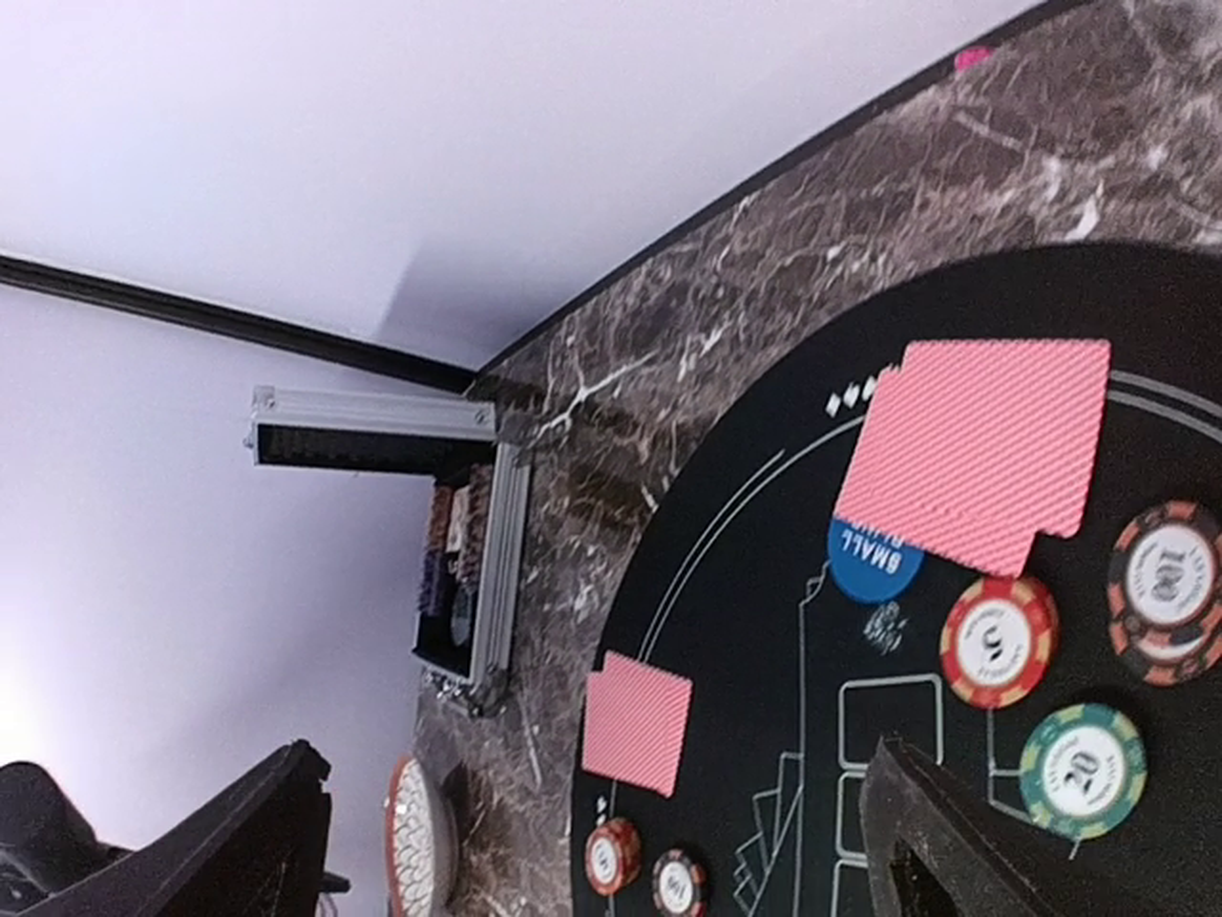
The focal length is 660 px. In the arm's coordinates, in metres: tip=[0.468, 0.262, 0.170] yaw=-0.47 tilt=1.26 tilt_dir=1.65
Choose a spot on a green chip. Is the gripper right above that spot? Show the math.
Green chip: at (1083, 755)
Spot straight below the gripper: (1013, 745)
Error right in the image ≈ 0.026 m
Error up in the image ≈ -0.008 m
Image right, in the arm's axes = (cos(yaw), sin(yaw)) = (cos(-0.47), sin(-0.47)) = (0.892, -0.453)
Image up, in the arm's axes = (-sin(yaw), cos(yaw)) = (0.453, 0.892)
Move = error right * image right + error up * image up = 0.026 * (0.892, -0.453) + (-0.008) * (0.453, 0.892) = (0.020, -0.019) m
New position = tip + move = (0.468, 0.262) + (0.020, -0.019) = (0.488, 0.243) m
Distance to move = sqrt(0.020^2 + (-0.019)^2) = 0.028 m
Lined up (within 0.02 m)? 0.028 >= 0.02, so no
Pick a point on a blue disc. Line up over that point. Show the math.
Blue disc: at (875, 564)
Spot straight below the gripper: (1013, 745)
Error right in the image ≈ -0.043 m
Error up in the image ≈ 0.076 m
Image right, in the arm's axes = (cos(yaw), sin(yaw)) = (cos(-0.47), sin(-0.47)) = (0.892, -0.453)
Image up, in the arm's axes = (-sin(yaw), cos(yaw)) = (0.453, 0.892)
Move = error right * image right + error up * image up = -0.043 * (0.892, -0.453) + 0.076 * (0.453, 0.892) = (-0.004, 0.087) m
New position = tip + move = (0.468, 0.262) + (-0.004, 0.087) = (0.464, 0.349) m
Distance to move = sqrt((-0.004)^2 + 0.087^2) = 0.087 m
Lined up before the move (within 0.02 m)? 0.087 >= 0.02, so no
